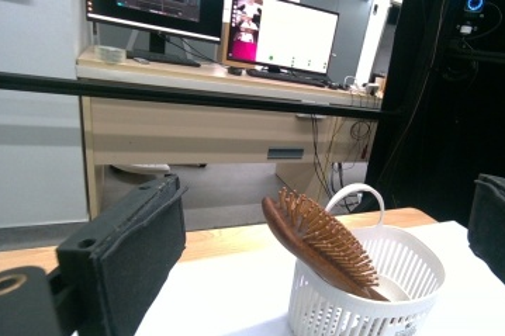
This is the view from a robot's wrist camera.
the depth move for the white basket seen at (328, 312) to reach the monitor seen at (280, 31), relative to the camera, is farther
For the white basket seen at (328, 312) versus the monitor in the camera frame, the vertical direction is down.
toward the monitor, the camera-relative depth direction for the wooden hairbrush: farther
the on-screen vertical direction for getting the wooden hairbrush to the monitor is up
